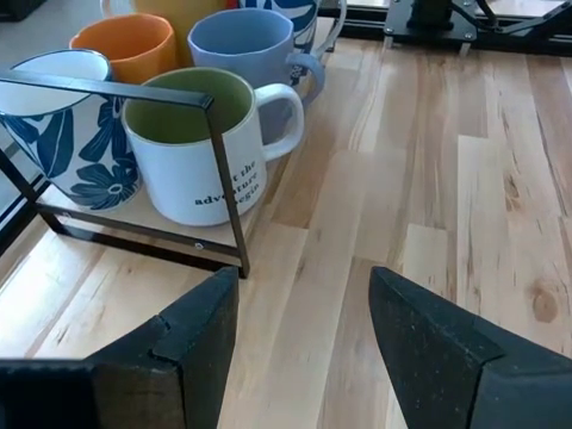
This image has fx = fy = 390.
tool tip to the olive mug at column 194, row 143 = 6.2 inches
